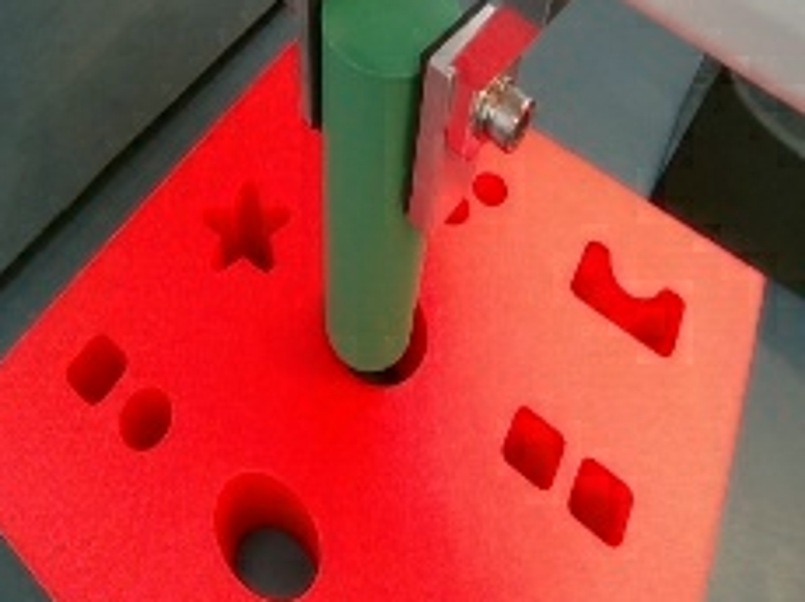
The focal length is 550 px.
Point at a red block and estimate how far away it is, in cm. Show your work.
Pixel: (533, 512)
Opposite edges: (30, 336), (726, 480)
Size in the image = √((726 − 30)² + (480 − 336)²) = 711 px
Real size ≈ 25.1 cm
Distance from the camera = focal length × real size / size in the image = 550 × 25.1 / 711 = 19.4 cm
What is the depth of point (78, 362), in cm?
20.1
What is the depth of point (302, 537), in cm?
20.2
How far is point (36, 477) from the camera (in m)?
0.179
